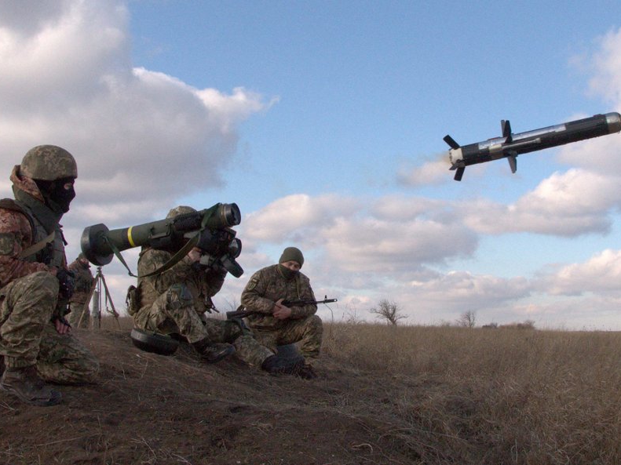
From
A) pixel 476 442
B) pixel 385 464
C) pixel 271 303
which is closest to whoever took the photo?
pixel 385 464

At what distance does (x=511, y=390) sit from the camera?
5.97 meters

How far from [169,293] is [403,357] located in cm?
426

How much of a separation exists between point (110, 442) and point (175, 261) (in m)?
1.89

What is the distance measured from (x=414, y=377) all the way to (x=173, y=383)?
3915 millimetres

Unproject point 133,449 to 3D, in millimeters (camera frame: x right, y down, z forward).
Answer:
(-1007, 1235, 3966)

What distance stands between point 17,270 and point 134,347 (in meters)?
2.49

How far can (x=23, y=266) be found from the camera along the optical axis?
4.72 meters

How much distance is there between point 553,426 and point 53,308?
3658 millimetres

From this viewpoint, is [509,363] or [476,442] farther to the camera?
[509,363]

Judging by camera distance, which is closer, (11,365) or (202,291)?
(11,365)

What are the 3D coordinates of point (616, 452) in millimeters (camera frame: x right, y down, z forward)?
(2112, 1522, 4875)

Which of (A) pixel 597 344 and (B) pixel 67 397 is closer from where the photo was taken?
(B) pixel 67 397

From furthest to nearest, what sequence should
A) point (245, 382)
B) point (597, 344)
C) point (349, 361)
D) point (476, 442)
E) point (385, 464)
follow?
point (597, 344) → point (349, 361) → point (245, 382) → point (476, 442) → point (385, 464)

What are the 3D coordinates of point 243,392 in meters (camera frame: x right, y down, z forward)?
(-0.57, 1.37, 6.01)

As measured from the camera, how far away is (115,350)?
6479 millimetres

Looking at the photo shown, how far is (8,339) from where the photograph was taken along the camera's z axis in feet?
15.1

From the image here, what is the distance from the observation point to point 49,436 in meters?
4.14

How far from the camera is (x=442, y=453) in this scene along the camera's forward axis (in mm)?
4585

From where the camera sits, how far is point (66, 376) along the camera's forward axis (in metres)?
4.99

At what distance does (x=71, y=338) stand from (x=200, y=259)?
229cm

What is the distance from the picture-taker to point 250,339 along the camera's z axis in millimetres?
7838

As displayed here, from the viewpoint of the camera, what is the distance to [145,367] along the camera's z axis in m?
6.08
